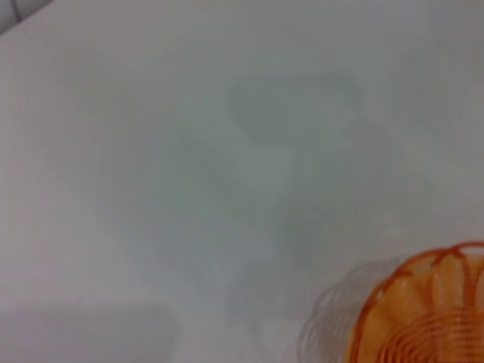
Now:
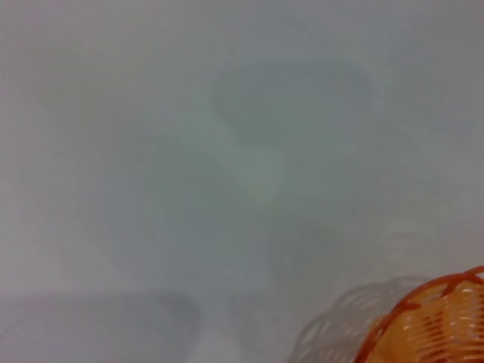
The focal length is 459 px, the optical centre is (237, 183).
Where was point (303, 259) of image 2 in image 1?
[319, 241]
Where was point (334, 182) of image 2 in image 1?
[344, 179]
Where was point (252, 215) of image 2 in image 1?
[277, 205]
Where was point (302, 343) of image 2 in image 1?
[319, 307]
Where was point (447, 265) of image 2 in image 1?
[438, 247]
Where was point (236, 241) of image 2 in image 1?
[264, 226]
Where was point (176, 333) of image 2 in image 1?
[218, 297]
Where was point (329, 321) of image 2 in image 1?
[340, 290]
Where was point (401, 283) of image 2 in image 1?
[399, 261]
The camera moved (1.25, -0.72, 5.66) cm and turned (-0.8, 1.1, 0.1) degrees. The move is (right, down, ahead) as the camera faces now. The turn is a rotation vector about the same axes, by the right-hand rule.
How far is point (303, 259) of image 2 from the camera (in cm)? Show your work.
Match in image 1: (319, 241)
Lens distortion: small
Corrected for the turn = (319, 241) rotated by (0.8, -1.1, -0.1) degrees = (310, 234)
Parallax in y = 234 - 259 = -25 px
Pixels from centre = 234 - 183 = 51 px
Depth = (focal length × move down - pixels from centre × move ahead) / parallax = (459 × (-0.72) - 51 × 5.66) / (-25) = (-330.48 - 288.66) / (-25) = -619.14 / (-25) = 24.8 cm
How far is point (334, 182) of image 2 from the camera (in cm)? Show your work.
Match in image 1: (344, 179)
Lens distortion: small
Corrected for the turn = (344, 179) rotated by (0.8, -1.1, -0.1) degrees = (335, 172)
Parallax in y = 172 - 182 = -10 px
Pixels from centre = 172 - 183 = -11 px
Depth = (focal length × move down - pixels from centre × move ahead) / parallax = (459 × (-0.72) - (-11) × 5.66) / (-10) = (-330.48 - (-62.26)) / (-10) = -268.22 / (-10) = 26.8 cm
